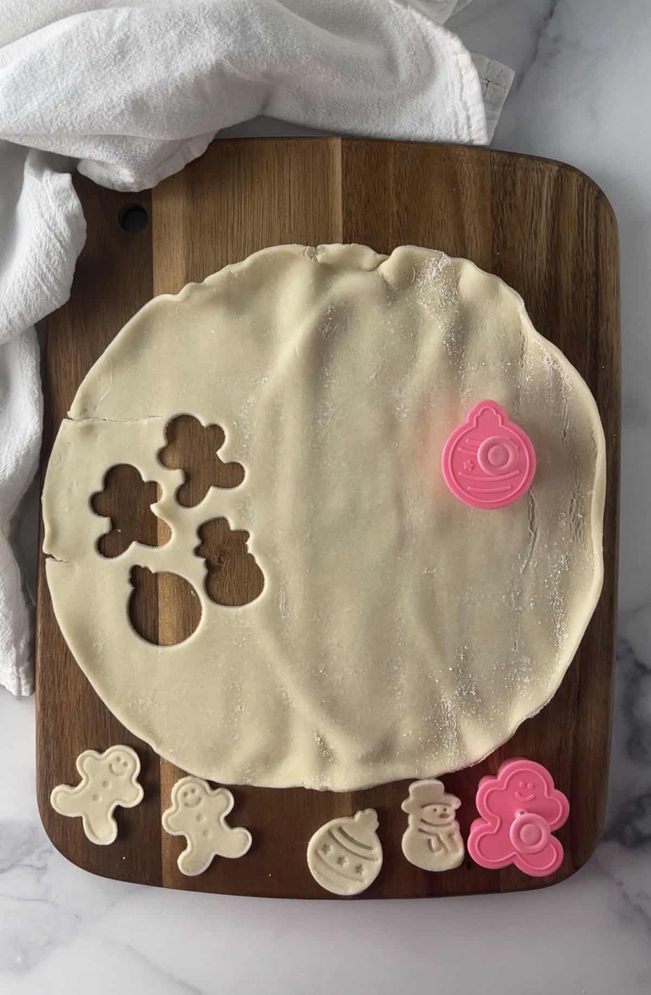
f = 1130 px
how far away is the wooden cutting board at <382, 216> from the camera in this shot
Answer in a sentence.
The camera is 57.4 centimeters from the wooden cutting board at <382, 216>.
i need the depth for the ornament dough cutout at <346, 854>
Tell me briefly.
58.0 centimeters, roughly.
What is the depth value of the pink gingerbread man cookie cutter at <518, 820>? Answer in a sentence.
It's 57.0 centimeters away.
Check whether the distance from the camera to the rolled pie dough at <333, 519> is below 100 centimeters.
Yes.
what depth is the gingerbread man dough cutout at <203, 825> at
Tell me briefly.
Close to 57.9 centimeters.
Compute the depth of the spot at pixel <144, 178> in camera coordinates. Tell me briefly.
56.3 centimeters from the camera.
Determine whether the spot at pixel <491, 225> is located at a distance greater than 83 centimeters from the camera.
No.
